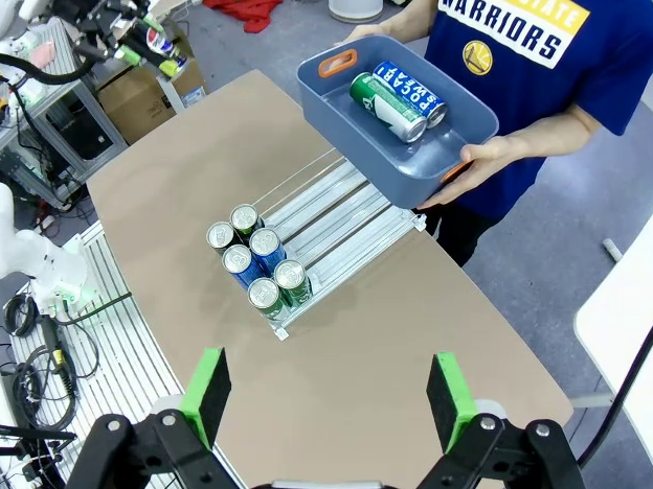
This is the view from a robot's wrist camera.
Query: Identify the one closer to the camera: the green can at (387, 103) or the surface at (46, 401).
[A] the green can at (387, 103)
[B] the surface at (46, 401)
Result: A
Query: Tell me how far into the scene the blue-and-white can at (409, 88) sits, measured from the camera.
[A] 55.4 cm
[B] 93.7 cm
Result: A
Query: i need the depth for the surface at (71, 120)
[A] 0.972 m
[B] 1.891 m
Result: B
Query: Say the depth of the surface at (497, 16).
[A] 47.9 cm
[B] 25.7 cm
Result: A
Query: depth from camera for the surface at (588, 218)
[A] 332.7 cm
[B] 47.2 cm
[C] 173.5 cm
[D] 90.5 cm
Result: C
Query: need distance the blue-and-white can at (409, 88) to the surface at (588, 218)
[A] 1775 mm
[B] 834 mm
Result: A
